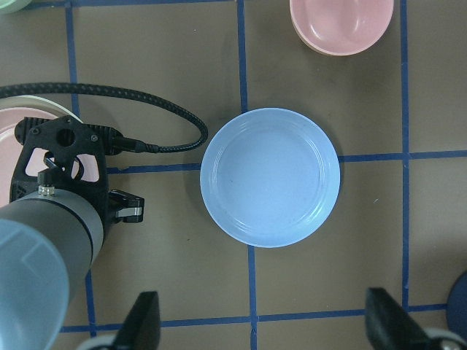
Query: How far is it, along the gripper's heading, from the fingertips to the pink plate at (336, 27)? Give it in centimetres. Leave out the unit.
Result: 35.2
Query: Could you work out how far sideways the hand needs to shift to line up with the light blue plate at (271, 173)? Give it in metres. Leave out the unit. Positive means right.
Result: 0.041
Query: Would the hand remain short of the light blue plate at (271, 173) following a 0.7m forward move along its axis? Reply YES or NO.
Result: NO
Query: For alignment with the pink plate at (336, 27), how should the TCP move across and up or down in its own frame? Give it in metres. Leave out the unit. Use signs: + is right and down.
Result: 0.132, -0.231
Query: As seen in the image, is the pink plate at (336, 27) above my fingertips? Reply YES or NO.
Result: YES
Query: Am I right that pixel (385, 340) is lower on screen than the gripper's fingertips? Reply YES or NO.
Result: YES
